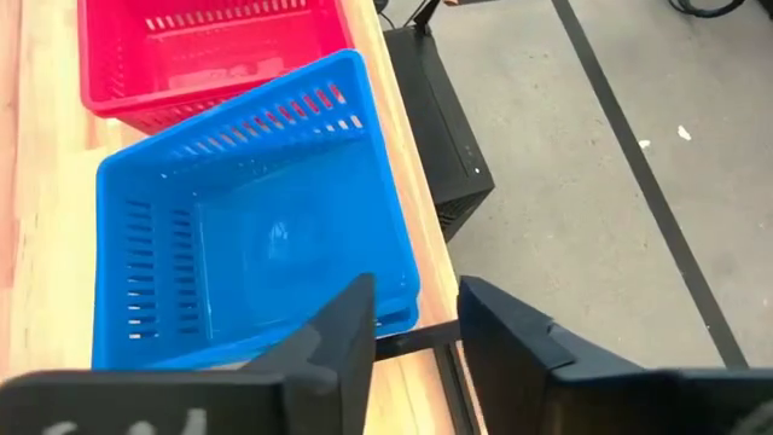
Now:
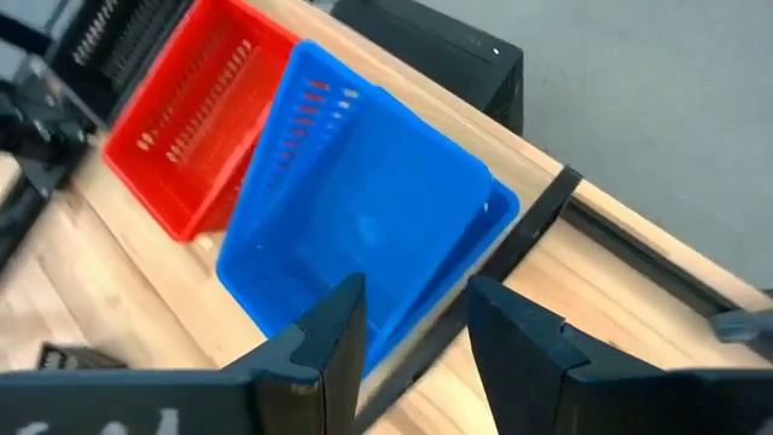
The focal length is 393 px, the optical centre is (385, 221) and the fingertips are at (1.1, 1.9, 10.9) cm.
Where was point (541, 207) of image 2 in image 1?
[428, 334]
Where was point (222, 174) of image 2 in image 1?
[187, 84]
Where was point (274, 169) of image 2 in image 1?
[239, 126]
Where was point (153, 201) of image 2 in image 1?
[94, 47]
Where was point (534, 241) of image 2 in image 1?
[400, 352]
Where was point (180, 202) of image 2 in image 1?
[121, 72]
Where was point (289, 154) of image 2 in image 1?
[263, 124]
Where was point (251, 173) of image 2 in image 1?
[216, 111]
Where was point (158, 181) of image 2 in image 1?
[116, 33]
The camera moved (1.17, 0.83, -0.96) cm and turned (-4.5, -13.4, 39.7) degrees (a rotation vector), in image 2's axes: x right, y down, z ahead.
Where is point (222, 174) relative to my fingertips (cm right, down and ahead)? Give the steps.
Match in image 1: (187, 84)
Lens distortion: small, but the parallax is too slight for a reliable depth
Estimated depth: about 25.1 cm
Right of the camera = (x - centre x) * depth / focal length = (222 - 385) * 25.1 / 393 = -10.4 cm
Down from the camera = (y - centre y) * depth / focal length = (174 - 221) * 25.1 / 393 = -3.0 cm
Offset = (right, down, depth) - fingertips = (-10.4, -3.0, 25.1) - (1.1, 1.9, 10.9) = (-11.5, -4.9, 14.2) cm
If I closed now, would that point be between the fingertips? no
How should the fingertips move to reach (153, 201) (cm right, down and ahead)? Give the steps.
Match in image 1: (94, 47)
Lens distortion: small, but the parallax is too slight for a reliable depth
Estimated depth: about 27.4 cm
Right of the camera: about -16.3 cm
Down from the camera: about -1.5 cm
Offset = (right, down, depth) - fingertips = (-16.3, -1.5, 27.4) - (1.1, 1.9, 10.9) = (-17.4, -3.4, 16.5) cm
If I closed now, would that point be between the fingertips? no
